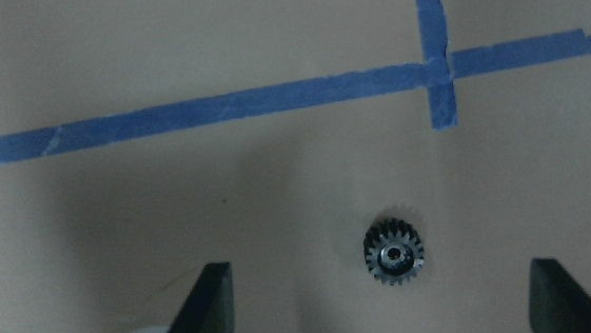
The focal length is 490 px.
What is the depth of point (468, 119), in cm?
18.1
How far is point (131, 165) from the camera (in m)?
0.177
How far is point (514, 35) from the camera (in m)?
0.177
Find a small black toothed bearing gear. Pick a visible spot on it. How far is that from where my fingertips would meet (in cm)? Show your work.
Where the fingertips would meet: at (377, 270), depth ≈ 16.0 cm
Small black toothed bearing gear: at (392, 243), depth ≈ 18.1 cm
Ahead = object depth − fingertip depth = 18.1 − 16.0 = 2.1 cm
Right of the fingertips ≈ 0.7 cm
Down from the fingertips ≈ -0.3 cm
Total distance = √(ahead² + right² + down²) = √(2.1² + 0.7² + (-0.3)²) = 2.2 cm
